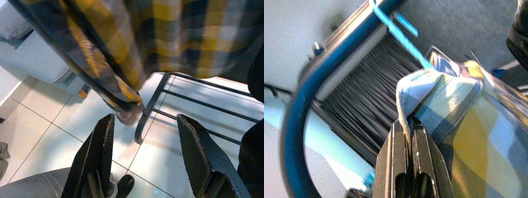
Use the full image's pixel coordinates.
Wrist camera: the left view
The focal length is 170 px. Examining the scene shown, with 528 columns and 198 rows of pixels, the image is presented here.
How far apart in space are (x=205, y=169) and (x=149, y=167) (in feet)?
2.384

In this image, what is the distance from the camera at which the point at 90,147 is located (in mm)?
77

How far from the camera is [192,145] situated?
0.276 feet

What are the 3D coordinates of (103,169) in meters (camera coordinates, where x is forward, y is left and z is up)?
(0.075, 0.013, -0.032)

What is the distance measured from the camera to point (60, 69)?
733 millimetres

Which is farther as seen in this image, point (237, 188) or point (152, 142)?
point (152, 142)

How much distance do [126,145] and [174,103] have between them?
0.314 m

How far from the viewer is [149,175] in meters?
0.723

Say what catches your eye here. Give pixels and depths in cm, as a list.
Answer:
- black rack base bars (198, 103): 79.7 cm
- grey cushion (33, 53): 79.1 cm

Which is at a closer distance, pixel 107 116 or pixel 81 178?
pixel 81 178

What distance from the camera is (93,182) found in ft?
0.225

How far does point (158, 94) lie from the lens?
2.300 feet

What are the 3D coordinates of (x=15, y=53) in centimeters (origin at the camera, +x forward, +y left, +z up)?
(82.2, 57.1, 21.2)

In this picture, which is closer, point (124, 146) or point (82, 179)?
point (82, 179)

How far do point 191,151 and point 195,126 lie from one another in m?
0.013

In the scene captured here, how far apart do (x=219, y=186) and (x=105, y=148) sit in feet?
0.169

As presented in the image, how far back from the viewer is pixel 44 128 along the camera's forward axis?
99.3 centimetres

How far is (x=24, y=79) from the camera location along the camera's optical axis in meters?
1.141
